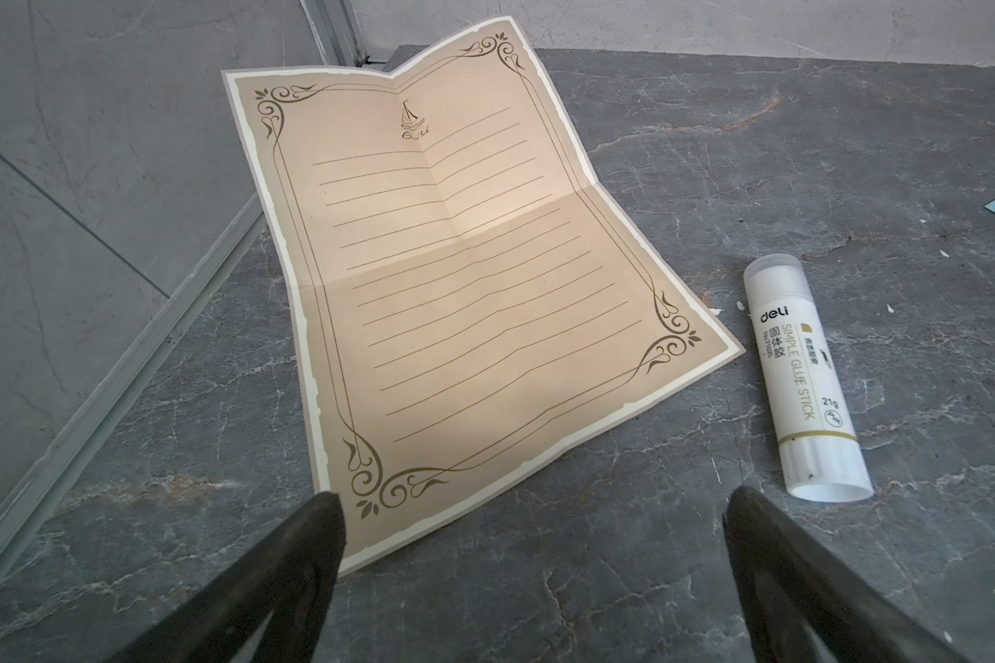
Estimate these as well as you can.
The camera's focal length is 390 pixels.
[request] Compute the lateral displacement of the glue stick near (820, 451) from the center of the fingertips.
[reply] 10.0 cm to the right to line up with the glue stick.
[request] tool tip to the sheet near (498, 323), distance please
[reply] roughly 10.9 cm
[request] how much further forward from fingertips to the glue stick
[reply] 3.5 cm ahead.
